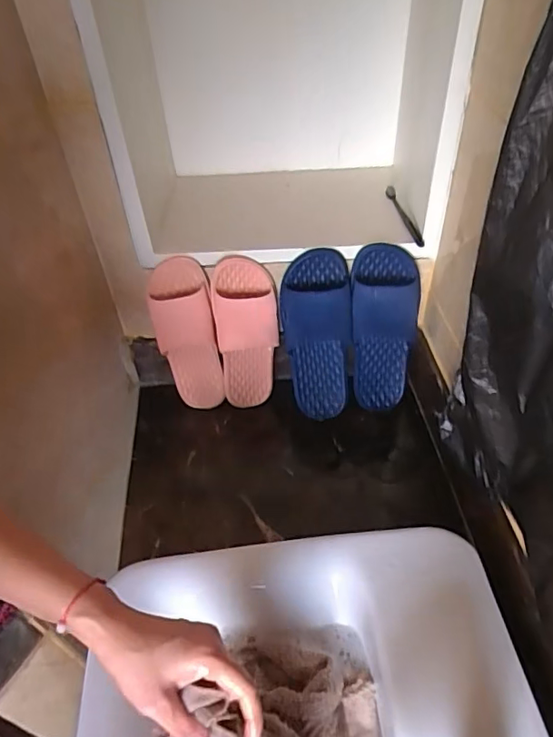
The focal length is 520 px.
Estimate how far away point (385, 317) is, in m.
0.801
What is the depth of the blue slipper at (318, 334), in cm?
85.3
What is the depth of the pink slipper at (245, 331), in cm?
86.3
